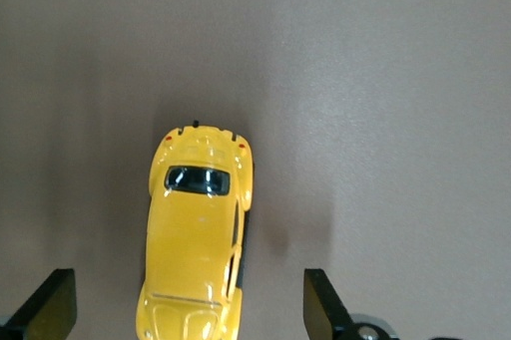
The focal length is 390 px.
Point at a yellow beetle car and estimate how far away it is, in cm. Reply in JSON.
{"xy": [202, 172], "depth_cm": 15.6}
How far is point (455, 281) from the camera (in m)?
0.182
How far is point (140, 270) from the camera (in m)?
0.193
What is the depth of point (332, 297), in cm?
12.5
